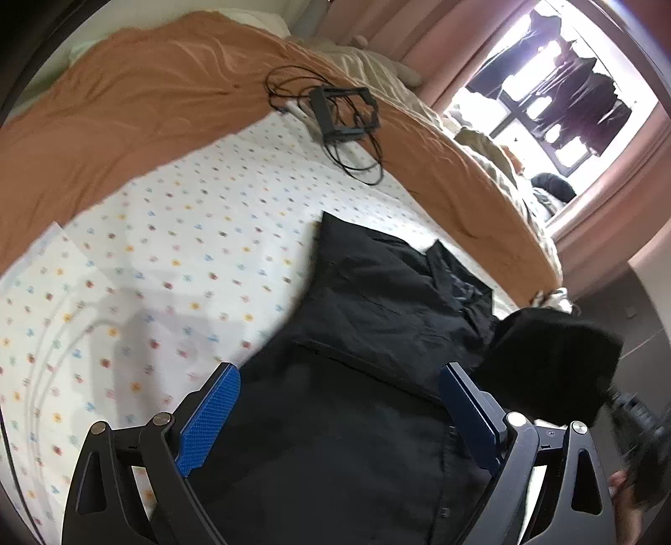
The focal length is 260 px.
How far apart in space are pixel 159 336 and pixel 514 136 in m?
2.527

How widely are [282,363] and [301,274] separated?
115mm

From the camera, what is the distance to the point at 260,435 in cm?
16.0

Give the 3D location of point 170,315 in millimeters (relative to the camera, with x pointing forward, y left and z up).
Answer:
(178, 135, -18)

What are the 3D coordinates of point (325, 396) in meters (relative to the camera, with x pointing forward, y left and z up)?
(0.207, 0.010, -0.088)

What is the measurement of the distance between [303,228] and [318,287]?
0.109 meters

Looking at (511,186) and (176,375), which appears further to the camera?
(511,186)

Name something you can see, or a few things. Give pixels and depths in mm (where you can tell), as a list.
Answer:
- dotted white bedsheet (168, 252): 204 mm
- orange blanket (126, 105)
- large black garment (369, 302): 290 mm

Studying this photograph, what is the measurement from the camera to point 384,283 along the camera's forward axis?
31.0 cm

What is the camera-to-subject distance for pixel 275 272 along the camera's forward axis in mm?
266

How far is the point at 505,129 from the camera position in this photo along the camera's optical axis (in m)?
1.512

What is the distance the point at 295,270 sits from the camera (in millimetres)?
283

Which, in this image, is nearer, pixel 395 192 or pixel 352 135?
pixel 352 135

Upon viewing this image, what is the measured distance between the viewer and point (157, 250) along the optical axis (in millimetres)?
197

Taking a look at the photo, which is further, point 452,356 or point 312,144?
point 312,144

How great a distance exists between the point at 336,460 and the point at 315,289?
6.23 inches

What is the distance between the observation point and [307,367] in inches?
8.29

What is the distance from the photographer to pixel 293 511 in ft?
0.445
